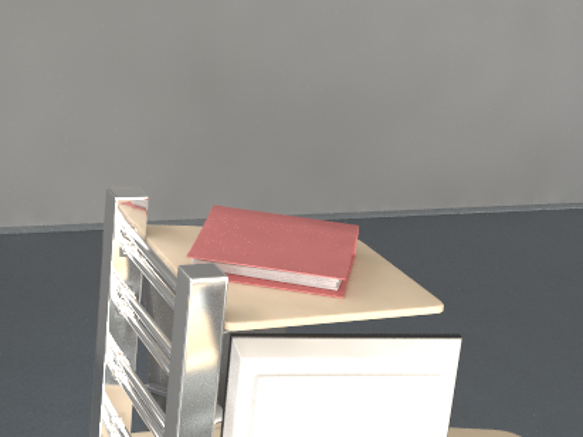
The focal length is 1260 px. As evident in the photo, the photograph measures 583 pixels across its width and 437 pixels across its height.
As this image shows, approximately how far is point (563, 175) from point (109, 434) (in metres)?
6.05

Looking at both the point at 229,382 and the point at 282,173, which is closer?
the point at 229,382

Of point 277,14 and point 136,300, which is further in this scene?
point 277,14

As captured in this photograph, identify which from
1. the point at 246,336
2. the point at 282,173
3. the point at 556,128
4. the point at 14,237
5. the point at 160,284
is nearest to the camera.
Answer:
the point at 160,284

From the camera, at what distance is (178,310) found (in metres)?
2.34

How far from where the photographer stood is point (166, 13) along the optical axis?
6.91m

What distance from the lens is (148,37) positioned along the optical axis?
272 inches

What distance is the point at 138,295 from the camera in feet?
9.08

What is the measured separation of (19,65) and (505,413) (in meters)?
3.13

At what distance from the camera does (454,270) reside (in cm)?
709

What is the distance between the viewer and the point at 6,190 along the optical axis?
6.88 meters

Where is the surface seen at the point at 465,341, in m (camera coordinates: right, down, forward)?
(0.85, 0.60, 6.14)

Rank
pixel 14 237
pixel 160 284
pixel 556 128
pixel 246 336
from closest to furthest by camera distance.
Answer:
pixel 160 284
pixel 246 336
pixel 14 237
pixel 556 128

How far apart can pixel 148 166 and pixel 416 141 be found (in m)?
1.74

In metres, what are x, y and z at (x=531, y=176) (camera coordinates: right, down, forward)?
(1.60, -0.28, 8.31)

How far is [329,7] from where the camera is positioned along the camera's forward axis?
23.9ft

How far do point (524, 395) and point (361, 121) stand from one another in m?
2.52

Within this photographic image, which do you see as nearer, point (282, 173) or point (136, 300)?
point (136, 300)

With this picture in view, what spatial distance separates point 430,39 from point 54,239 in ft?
8.40

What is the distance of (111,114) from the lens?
6.97 metres

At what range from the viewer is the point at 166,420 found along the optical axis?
242 centimetres

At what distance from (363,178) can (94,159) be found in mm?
1717

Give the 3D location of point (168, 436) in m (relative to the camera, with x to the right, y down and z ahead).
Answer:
(-0.23, 0.41, 2.41)
